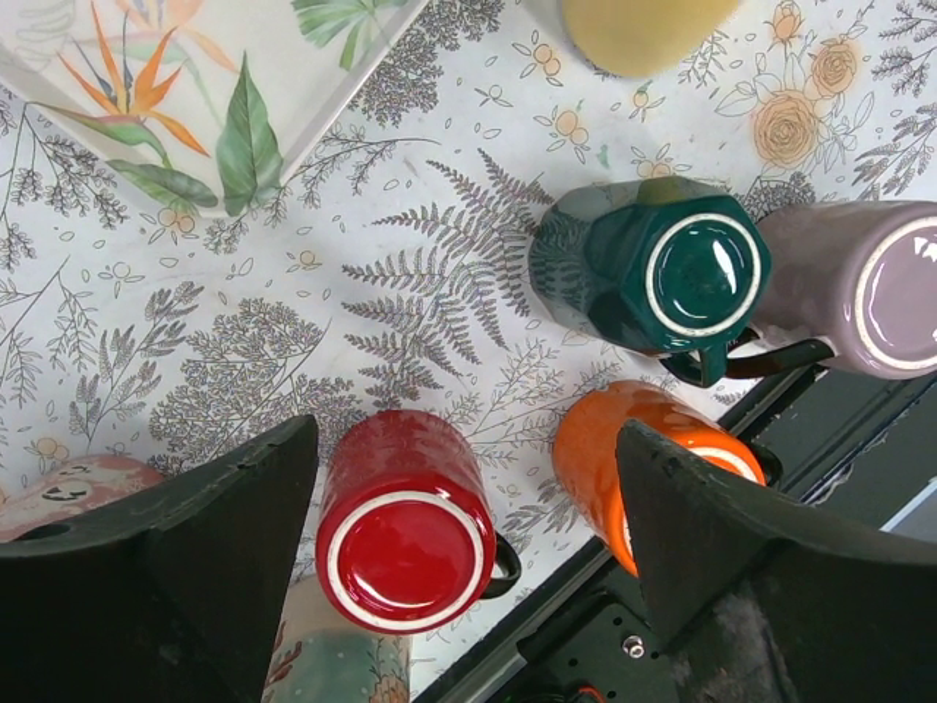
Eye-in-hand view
Can you tell me if the green mug at 655,267 is narrow enough for a gripper that opens to 3 cm? Answer yes or no.
Answer:
no
Which horizontal direction in the frame leads the orange mug at 587,435 to the mauve mug at 846,303?
Answer:
right
Depth check: is the green mug at 655,267 closer to or farther from the camera than the orange mug at 587,435 is? Answer closer or farther.
Answer:
closer
Quick one: in the image, is the orange mug at 587,435 down or up from the mauve mug at 846,303?
Answer:
down
Measured from the green mug at 655,267, is the orange mug at 587,435 up or down in the camera frame?
Answer:
down
Versus the red mug at 412,548, is the orange mug at 587,435 further right or further left in the image?
Answer:
right
